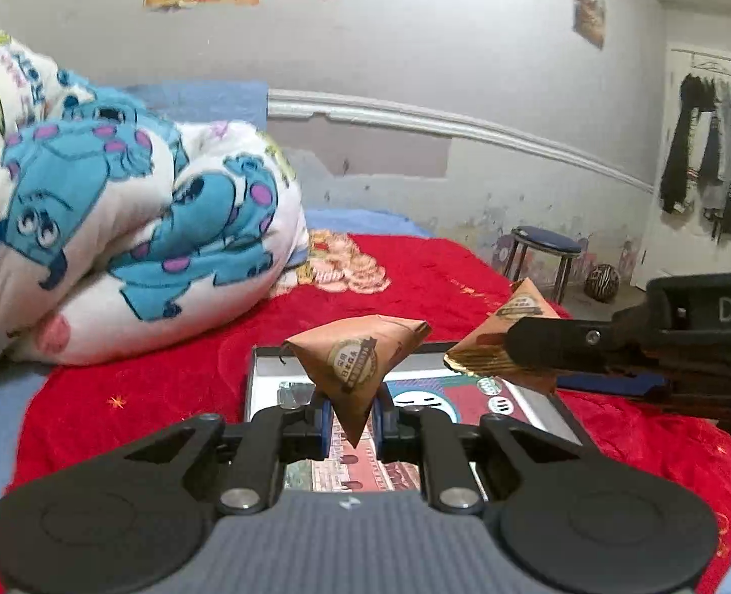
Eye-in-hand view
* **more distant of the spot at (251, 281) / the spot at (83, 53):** The spot at (83, 53).
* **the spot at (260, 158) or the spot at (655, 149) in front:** The spot at (260, 158).
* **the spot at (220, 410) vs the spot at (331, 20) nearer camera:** The spot at (220, 410).
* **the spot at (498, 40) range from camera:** 1269 millimetres.
